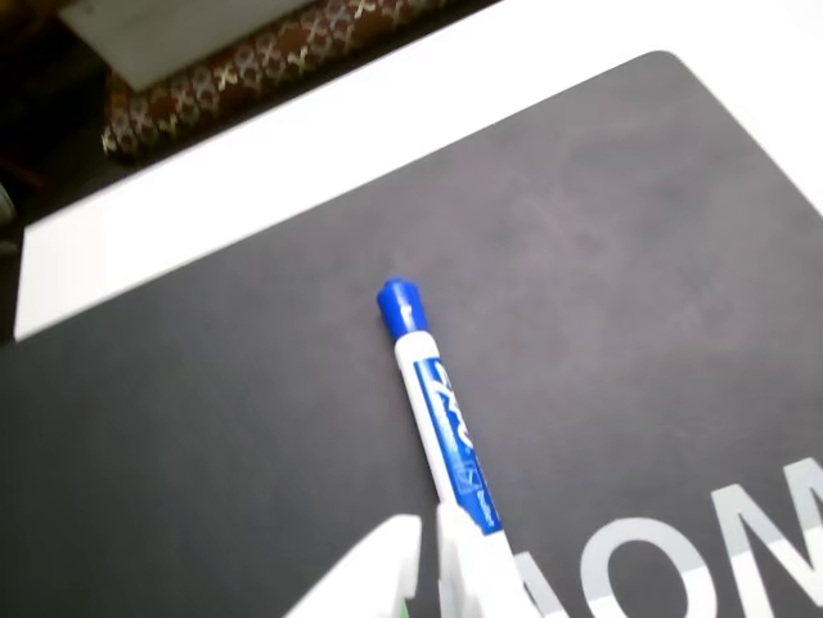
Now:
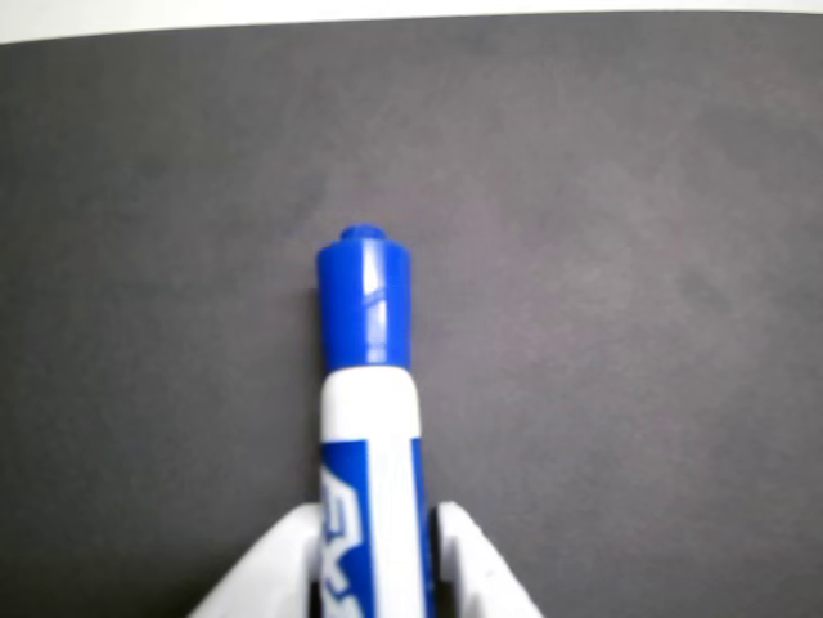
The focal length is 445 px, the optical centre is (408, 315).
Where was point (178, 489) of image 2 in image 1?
[382, 406]
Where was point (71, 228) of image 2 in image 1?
[304, 318]
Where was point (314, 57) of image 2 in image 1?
[380, 209]
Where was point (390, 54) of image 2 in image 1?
[413, 195]
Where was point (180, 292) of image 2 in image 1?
[357, 330]
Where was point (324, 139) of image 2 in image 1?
[396, 244]
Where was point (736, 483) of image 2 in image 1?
[629, 334]
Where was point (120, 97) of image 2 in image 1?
[304, 257]
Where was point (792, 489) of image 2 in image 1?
[661, 329]
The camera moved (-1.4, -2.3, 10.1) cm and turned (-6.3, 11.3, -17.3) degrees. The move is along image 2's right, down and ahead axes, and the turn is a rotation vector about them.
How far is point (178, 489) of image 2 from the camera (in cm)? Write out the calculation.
Match in image 1: (382, 406)
Lens distortion: small
Without the rotation = (382, 406) rotated by (6.3, -11.3, 17.3) degrees = (275, 333)
Parallax in y = 333 − 489 = -156 px
Pixels from centre = 333 − 315 = 18 px
Depth = (focal length × move down − pixels from centre × move ahead) ÷ parallax = (445 × (-2.3) − 18 × 10.1) ÷ (-156) = (-1023.5 − 181.8) ÷ (-156) = -1205.3 ÷ (-156) = 7.7 cm
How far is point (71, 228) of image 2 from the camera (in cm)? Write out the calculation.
Match in image 1: (304, 318)
Lens distortion: small
Without the rotation = (304, 318) rotated by (6.3, -11.3, 17.3) degrees = (217, 220)
Parallax in x = 217 − 71 = 146 px
Pixels from centre = 217 − 408 = -191 px
Depth = (focal length × move right − pixels from centre × move ahead) ÷ parallax = (445 × (-1.4) − (-191) × 10.1) ÷ 146 = (-623 − (-1929.1)) ÷ 146 = 1306.1 ÷ 146 = 8.9 cm
